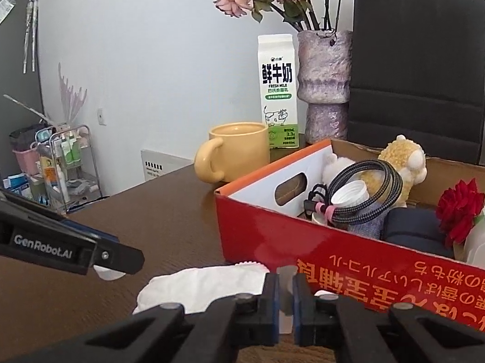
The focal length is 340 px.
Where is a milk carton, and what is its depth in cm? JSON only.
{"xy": [277, 73], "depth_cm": 63.3}
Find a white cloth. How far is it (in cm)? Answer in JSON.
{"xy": [193, 288], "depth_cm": 26.2}
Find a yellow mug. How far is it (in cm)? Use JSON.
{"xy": [237, 150], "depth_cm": 49.9}
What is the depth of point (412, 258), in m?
0.21
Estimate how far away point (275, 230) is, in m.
0.27
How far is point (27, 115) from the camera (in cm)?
204.5
